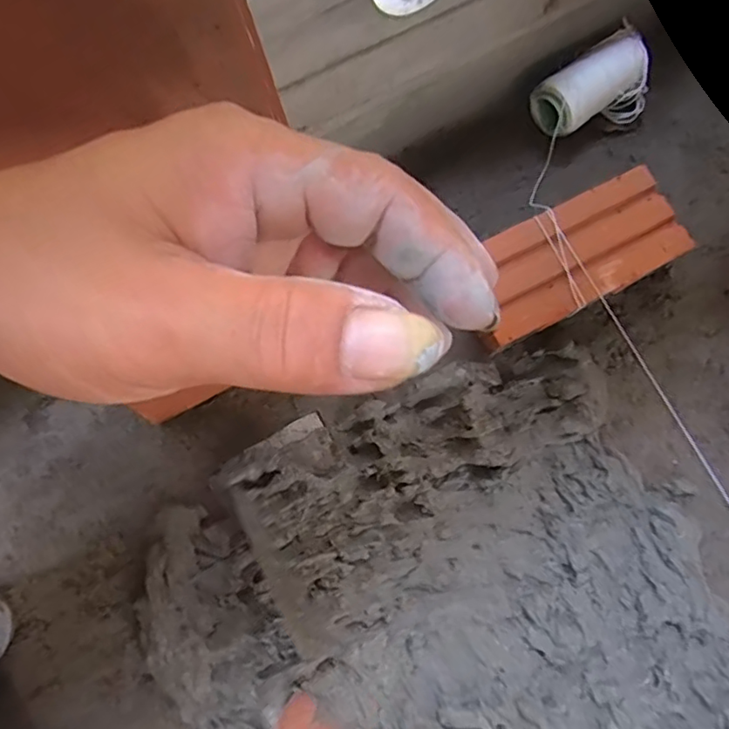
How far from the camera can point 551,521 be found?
523 mm

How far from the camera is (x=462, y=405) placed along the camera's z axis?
524mm

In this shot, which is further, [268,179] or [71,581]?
[71,581]

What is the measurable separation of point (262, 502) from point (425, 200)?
0.422 m

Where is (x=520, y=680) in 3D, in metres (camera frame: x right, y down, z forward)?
(0.135, 0.275, 0.498)

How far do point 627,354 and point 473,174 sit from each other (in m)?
0.235

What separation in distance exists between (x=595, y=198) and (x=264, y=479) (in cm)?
39.4

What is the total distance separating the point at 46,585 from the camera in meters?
0.511

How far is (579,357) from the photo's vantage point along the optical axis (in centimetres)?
53.7

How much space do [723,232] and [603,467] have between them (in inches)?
10.68

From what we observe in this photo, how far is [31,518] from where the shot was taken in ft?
1.705

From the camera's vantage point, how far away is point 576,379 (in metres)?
0.541

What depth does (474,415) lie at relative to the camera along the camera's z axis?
1.707ft

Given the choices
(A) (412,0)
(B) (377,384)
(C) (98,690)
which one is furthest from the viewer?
(C) (98,690)

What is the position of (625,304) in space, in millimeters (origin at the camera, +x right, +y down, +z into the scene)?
(256, -59, 562)

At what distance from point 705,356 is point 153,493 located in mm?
538

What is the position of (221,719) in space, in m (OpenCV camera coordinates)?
(-0.120, 0.299, 0.481)

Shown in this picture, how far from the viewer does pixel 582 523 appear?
1.709 feet

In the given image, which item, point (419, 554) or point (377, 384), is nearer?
point (377, 384)

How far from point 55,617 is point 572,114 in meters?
0.661

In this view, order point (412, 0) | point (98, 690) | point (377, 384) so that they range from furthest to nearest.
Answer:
point (98, 690), point (412, 0), point (377, 384)

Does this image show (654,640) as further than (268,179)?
Yes

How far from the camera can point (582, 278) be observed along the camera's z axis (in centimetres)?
51.0
